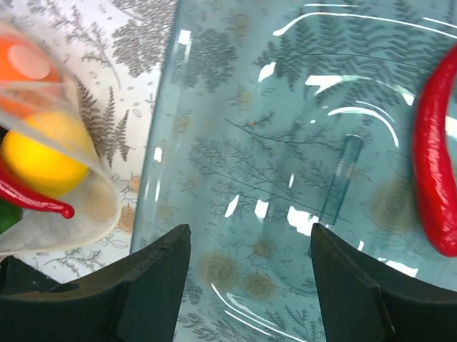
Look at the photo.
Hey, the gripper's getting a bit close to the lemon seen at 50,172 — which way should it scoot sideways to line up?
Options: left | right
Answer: left
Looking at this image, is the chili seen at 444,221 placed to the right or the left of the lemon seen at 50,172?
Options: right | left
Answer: right
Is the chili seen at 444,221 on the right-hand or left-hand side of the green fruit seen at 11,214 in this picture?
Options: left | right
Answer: right
